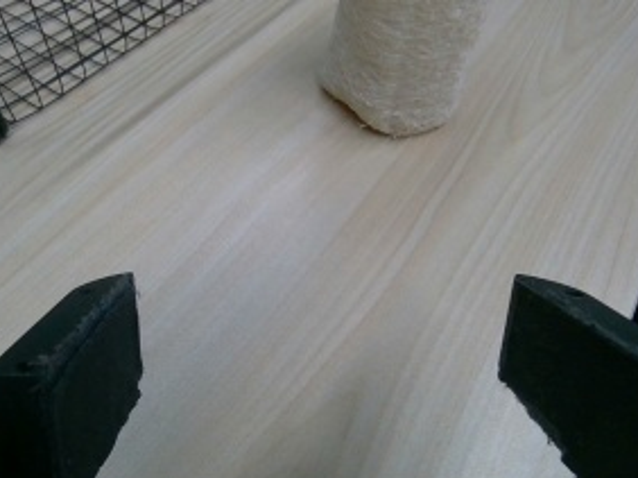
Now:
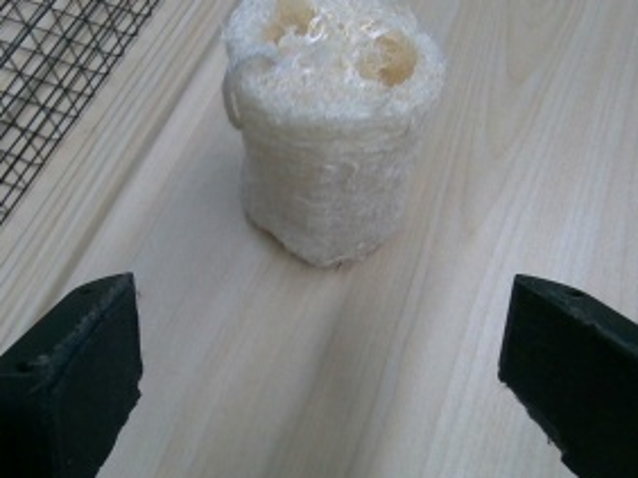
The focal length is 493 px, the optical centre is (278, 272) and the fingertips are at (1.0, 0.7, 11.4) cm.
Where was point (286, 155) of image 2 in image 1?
out of view
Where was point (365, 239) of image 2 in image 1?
[423, 114]
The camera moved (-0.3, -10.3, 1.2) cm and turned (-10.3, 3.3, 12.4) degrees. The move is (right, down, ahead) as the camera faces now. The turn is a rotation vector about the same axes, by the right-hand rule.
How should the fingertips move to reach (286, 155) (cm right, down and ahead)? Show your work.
Match in image 1: out of view, so can't triangulate
Depth ≈ 12.9 cm
Right of the camera = (x − centre x) × depth / focal length = (286 − 278) × 12.9 / 493 = 0.2 cm
Down from the camera = (y − centre y) × depth / focal length = (155 − 272) × 12.9 / 493 = -3.1 cm
From the fingertips = (right, down, depth) − fingertips = (0.2, -3.1, 12.9) − (1.0, 0.7, 11.4) = (-0.8, -3.8, 1.5) cm
Between the fingers? no
